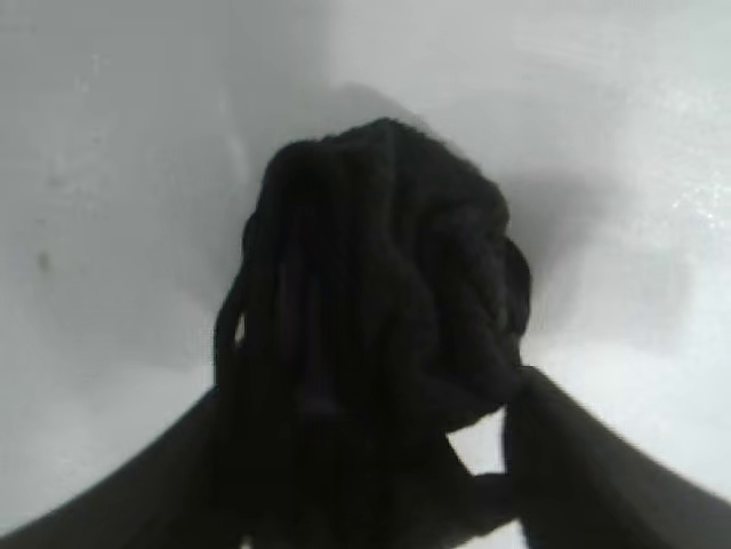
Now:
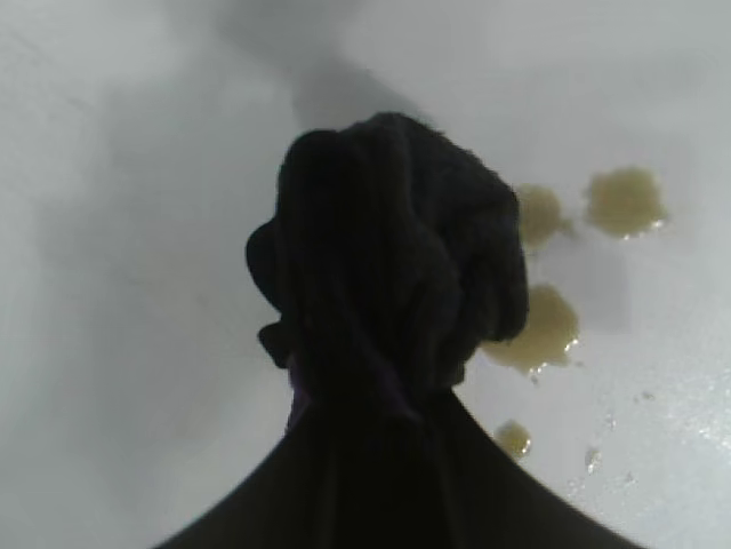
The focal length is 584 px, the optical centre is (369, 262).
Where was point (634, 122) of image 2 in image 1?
out of view
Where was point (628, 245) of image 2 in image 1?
out of view
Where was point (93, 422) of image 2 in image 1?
out of view
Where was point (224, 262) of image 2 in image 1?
out of view
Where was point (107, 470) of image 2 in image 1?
out of view
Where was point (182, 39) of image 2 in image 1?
out of view
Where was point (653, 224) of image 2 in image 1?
out of view
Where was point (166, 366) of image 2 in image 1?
out of view
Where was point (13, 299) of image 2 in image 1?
out of view
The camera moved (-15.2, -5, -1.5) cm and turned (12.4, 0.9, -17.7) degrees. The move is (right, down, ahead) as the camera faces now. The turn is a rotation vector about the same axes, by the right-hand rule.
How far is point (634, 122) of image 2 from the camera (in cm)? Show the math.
Same point in image 1: out of view, so can't triangulate
Depth by eye: about 16.3 cm
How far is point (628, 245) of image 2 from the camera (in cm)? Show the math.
Same point in image 1: out of view, so can't triangulate
Depth by eye: about 16.5 cm
